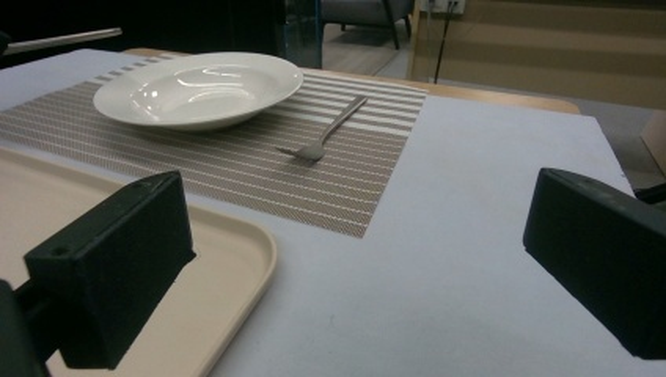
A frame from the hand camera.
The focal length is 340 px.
- distance from camera to the fork at (325, 137): 0.339 metres.
- estimated depth of the beige tray at (228, 259): 0.208 metres.
- distance from camera to the plate at (195, 87): 0.422 metres.
- depth reading for the spot at pixel (578, 93): 1.346 metres.
- the spot at pixel (409, 212) distance from lens: 0.248 metres.
- estimated depth of the spot at pixel (121, 55): 0.574 metres.
- the spot at pixel (588, 314) depth: 0.179 metres.
